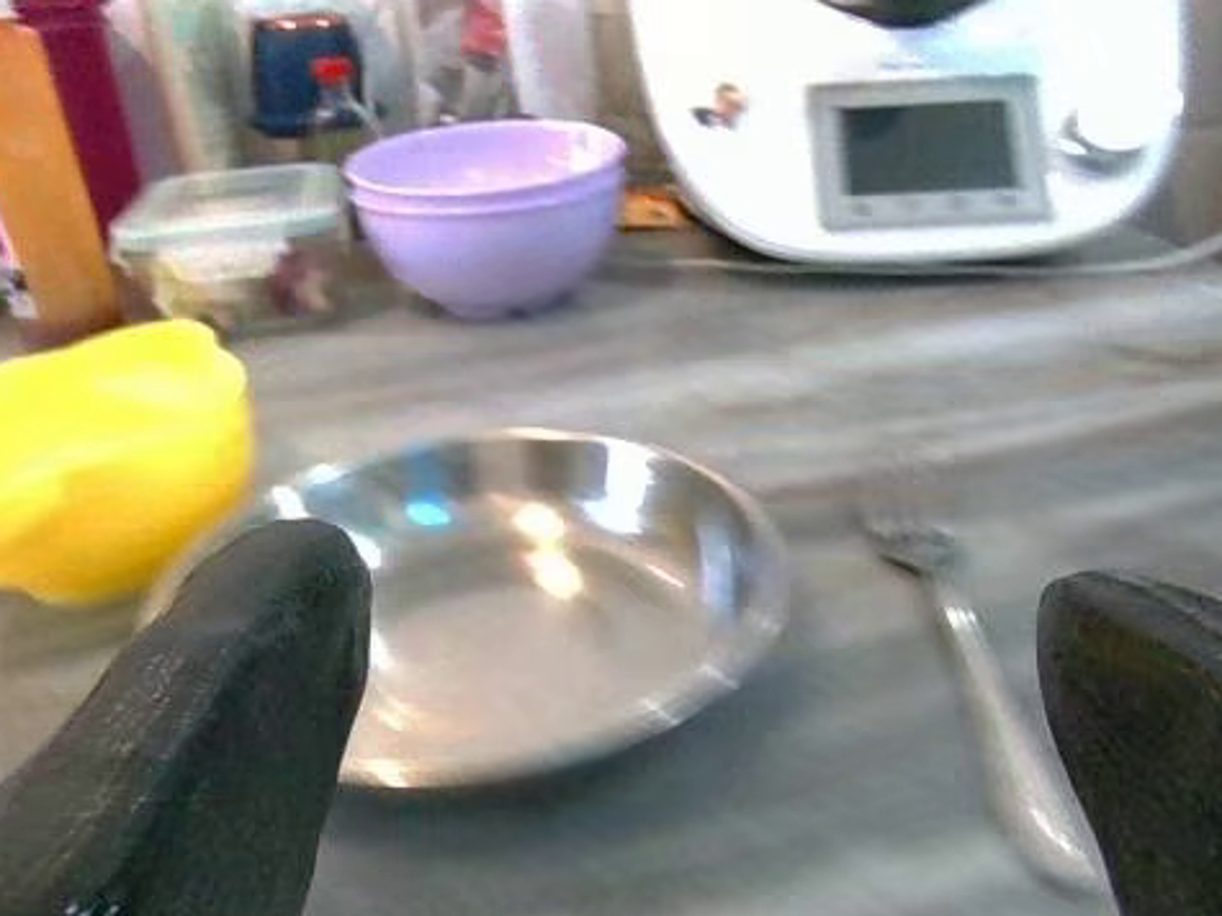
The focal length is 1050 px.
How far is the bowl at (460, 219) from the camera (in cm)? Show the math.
Real size: about 12.4 cm
Edges: (361, 219), (613, 219)
Apparent size = 613 - 361 = 252 px
Depth = focal length * real size / apparent size = 1050 * 12.4 / 252 = 51.7 cm
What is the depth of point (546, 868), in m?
0.230
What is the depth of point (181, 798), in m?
0.062
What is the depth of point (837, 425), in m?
0.410
